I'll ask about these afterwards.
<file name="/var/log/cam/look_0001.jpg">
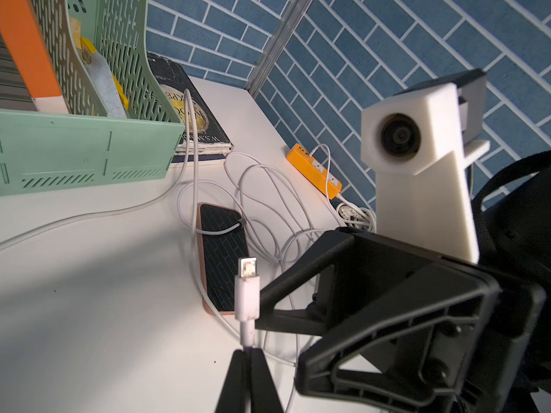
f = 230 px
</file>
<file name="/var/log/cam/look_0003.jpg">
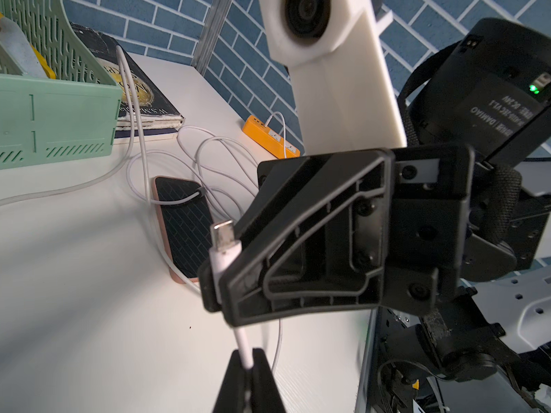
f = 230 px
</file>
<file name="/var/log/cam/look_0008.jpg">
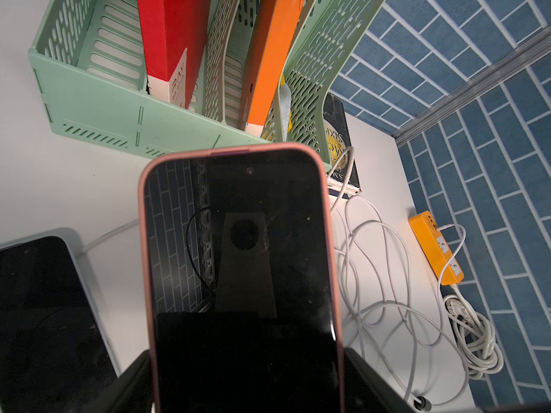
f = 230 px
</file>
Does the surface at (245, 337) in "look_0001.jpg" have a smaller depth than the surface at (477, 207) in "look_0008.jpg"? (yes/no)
yes

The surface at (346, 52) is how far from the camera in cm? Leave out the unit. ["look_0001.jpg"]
59.1

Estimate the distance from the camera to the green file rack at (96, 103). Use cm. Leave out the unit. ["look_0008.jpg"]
19.9

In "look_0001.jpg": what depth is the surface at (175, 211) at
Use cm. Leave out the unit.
29.0

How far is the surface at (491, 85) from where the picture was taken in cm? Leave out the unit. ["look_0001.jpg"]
47.7

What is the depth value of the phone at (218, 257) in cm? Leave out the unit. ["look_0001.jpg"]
28.0

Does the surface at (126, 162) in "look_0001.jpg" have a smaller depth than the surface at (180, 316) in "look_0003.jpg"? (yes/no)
no

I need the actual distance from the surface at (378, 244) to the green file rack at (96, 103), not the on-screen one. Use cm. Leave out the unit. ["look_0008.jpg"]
49.4

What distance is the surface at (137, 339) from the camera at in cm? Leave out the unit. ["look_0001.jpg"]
19.1

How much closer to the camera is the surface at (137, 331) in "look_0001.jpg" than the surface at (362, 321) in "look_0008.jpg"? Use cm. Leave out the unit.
18.1

